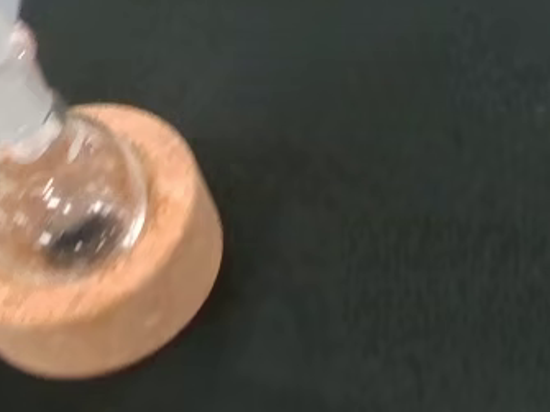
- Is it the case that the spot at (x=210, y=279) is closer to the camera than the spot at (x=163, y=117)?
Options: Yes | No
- Yes
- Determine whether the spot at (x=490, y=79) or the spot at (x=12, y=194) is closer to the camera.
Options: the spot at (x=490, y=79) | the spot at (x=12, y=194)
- the spot at (x=12, y=194)
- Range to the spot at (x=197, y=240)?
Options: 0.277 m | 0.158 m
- 0.277 m
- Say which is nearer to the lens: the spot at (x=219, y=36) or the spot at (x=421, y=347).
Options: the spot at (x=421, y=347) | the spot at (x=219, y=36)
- the spot at (x=421, y=347)
